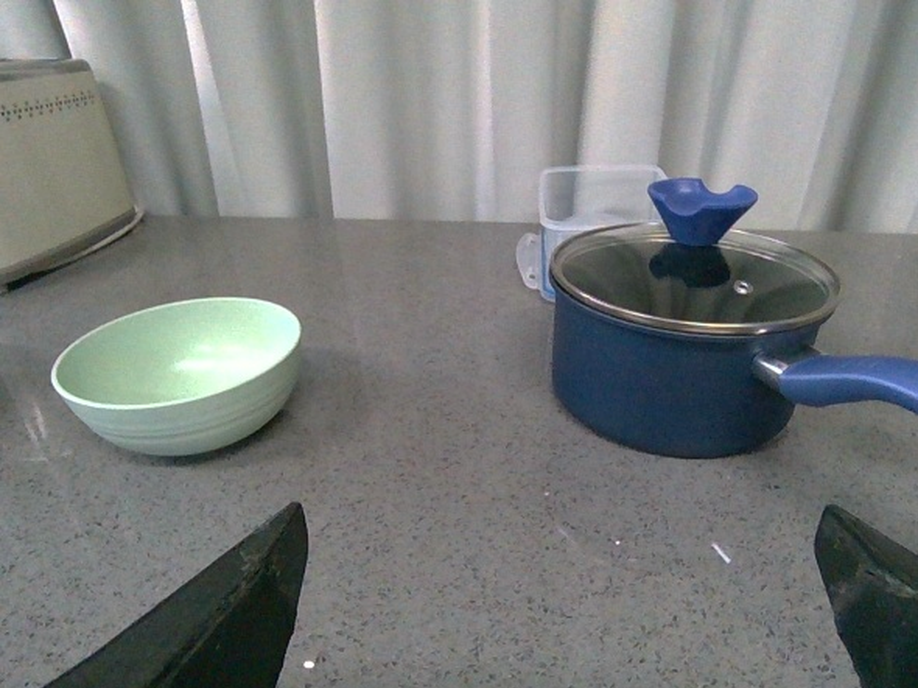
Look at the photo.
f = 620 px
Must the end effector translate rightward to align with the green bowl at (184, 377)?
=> No.
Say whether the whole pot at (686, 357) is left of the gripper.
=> No.
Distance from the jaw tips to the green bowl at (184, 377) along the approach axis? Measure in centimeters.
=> 28.4 cm.
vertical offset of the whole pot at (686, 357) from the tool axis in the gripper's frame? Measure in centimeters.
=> Down 8.2 cm.
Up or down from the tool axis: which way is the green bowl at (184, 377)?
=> Down.
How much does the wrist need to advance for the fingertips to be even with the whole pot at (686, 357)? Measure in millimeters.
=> 211 mm.
